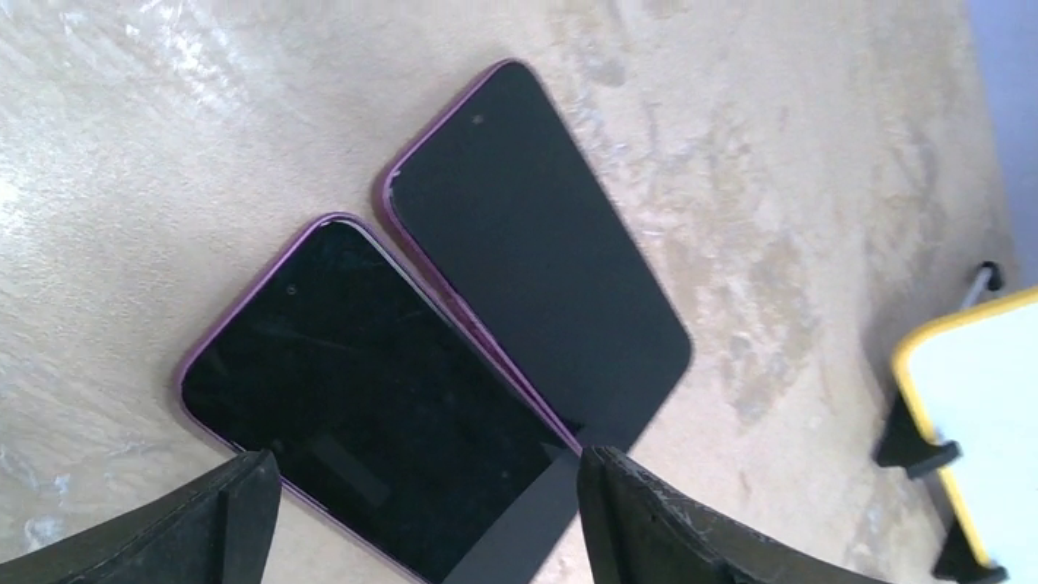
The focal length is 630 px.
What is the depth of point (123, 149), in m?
0.153
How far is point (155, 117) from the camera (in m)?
0.155
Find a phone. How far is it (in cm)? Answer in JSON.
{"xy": [336, 375], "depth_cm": 18.2}
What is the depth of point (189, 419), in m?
0.166
